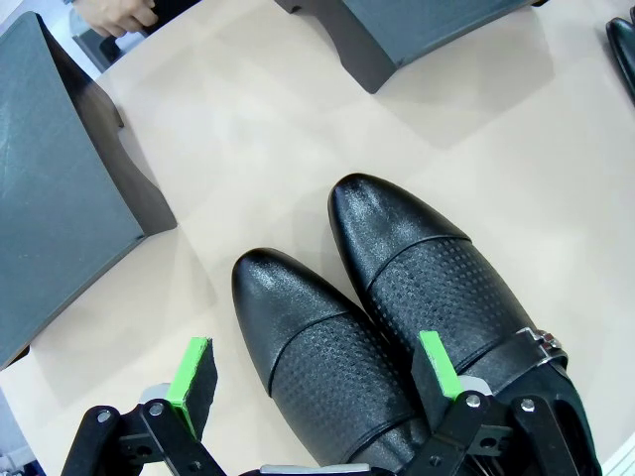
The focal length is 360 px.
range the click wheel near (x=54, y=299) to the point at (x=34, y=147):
not in this picture
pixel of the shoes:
(x=397, y=269)
